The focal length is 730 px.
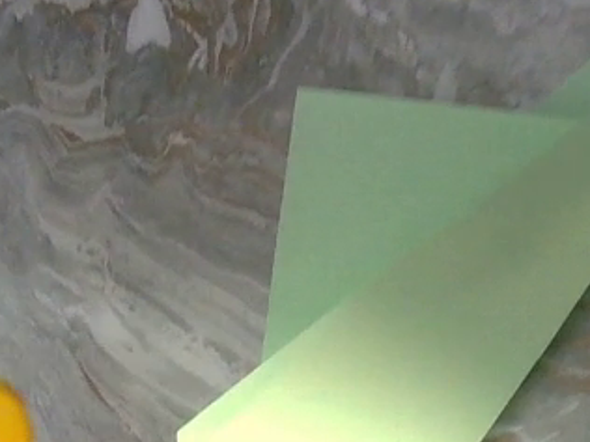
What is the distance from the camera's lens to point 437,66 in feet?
0.48

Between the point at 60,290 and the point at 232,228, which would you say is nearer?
the point at 232,228

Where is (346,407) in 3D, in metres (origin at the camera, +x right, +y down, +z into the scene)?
(0.011, 0.042, 0.159)

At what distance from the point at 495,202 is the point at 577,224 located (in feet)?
0.05

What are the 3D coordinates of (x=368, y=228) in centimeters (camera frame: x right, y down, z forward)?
(1.6, 0.2, 15.7)

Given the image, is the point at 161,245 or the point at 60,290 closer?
the point at 161,245

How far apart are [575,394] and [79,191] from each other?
0.563 feet

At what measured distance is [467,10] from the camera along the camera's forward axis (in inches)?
5.60

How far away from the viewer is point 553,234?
127mm

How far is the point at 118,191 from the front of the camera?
0.739 ft

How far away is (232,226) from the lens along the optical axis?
0.19m

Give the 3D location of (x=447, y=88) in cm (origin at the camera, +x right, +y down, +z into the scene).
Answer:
(3.0, -2.6, 14.5)

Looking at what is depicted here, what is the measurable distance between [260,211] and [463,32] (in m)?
0.07

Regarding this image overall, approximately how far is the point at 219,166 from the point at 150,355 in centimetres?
6.1

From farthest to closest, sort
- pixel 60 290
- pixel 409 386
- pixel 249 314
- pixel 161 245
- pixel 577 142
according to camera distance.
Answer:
pixel 60 290, pixel 161 245, pixel 249 314, pixel 409 386, pixel 577 142

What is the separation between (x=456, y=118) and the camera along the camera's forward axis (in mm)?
143

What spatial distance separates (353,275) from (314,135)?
0.112ft

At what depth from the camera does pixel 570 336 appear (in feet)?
0.41

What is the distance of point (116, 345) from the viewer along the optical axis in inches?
8.87

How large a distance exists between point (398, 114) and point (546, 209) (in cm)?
4.0

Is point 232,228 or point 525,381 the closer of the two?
point 525,381

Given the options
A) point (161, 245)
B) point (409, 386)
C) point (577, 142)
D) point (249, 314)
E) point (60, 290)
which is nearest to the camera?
point (577, 142)

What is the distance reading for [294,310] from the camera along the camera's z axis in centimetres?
17.2
